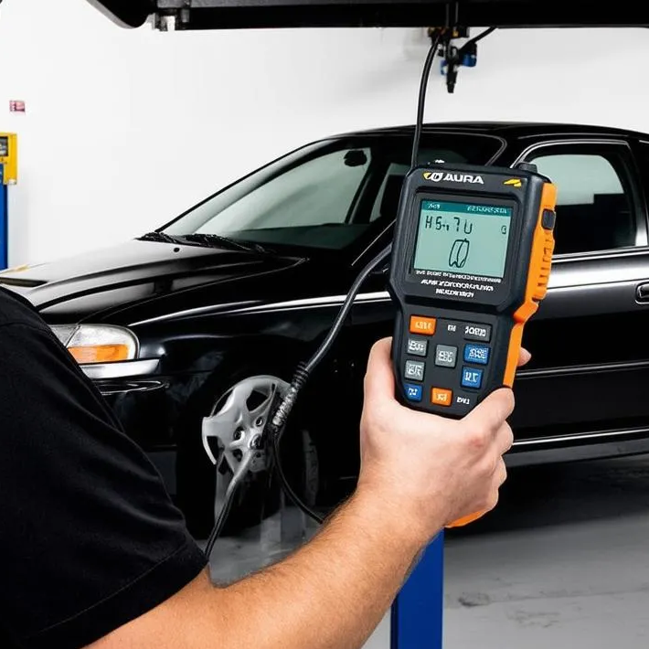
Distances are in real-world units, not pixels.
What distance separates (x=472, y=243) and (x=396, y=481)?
342 mm

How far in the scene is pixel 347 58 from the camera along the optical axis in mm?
6852

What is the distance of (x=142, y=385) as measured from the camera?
2678mm

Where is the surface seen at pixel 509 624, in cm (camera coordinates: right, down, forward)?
(47, 76, 265)

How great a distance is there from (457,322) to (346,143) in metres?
2.62

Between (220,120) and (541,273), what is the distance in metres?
5.93

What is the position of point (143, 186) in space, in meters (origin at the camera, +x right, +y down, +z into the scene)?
(-1.17, -0.89, 6.77)

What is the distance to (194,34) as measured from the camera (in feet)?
21.7

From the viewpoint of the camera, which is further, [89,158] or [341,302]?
[89,158]

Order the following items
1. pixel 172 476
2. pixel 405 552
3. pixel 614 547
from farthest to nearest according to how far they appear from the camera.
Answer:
pixel 614 547 > pixel 172 476 > pixel 405 552

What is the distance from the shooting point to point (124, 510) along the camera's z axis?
636mm

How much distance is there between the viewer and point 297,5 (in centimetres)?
182

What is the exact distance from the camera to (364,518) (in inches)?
31.2

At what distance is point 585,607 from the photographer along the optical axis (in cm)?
276

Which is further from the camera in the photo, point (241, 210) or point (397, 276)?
point (241, 210)

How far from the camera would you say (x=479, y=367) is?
3.34 feet

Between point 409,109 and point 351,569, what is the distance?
20.9 feet

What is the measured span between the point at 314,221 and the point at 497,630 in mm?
1408

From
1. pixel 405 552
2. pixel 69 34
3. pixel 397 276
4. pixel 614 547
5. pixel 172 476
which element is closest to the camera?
pixel 405 552

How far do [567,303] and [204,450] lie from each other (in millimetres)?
1184

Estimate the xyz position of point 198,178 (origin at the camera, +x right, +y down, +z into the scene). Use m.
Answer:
(-0.82, -0.95, 6.81)

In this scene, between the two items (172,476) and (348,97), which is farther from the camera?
(348,97)

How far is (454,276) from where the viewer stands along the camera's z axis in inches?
42.6
